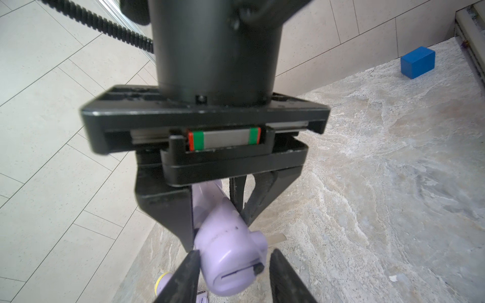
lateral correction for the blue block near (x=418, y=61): Right
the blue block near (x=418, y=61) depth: 27.5 cm
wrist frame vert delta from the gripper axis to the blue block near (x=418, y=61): 9.6 cm up
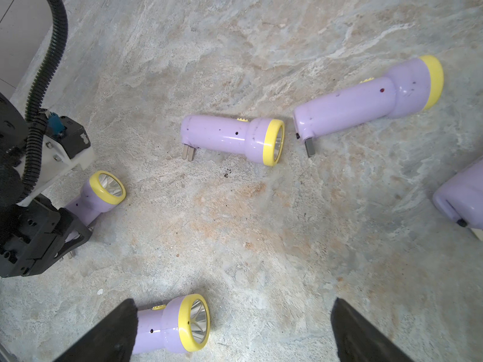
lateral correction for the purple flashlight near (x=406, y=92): Right
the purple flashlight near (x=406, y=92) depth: 18.2 cm
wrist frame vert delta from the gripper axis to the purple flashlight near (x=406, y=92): 8.1 cm up
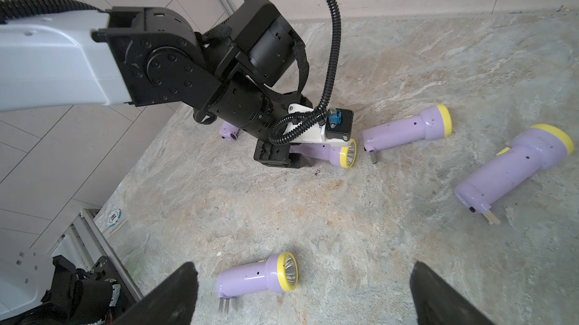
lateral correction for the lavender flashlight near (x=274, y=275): Left
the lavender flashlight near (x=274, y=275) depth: 29.3 cm
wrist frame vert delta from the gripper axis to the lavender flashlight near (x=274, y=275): 18.6 cm down
